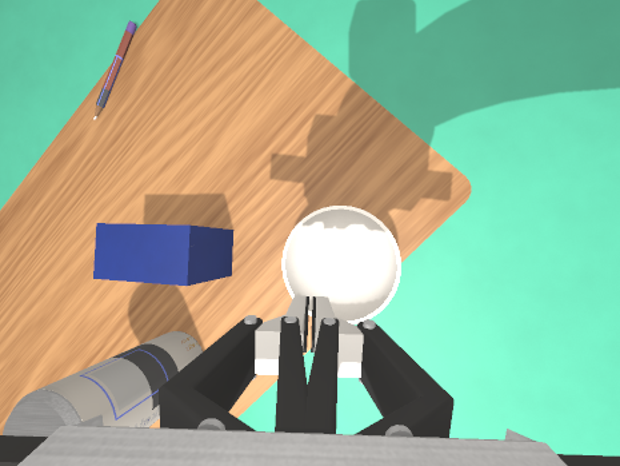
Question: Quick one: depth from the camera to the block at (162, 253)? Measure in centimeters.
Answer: 21.1

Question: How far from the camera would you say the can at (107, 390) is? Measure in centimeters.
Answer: 18.0

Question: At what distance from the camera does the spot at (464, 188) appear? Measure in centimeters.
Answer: 22.1

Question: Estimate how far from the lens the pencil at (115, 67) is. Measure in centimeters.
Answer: 30.8

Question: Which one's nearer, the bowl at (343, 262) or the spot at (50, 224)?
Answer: bowl at (343, 262)

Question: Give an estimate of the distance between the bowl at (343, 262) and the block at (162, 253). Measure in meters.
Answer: 0.154

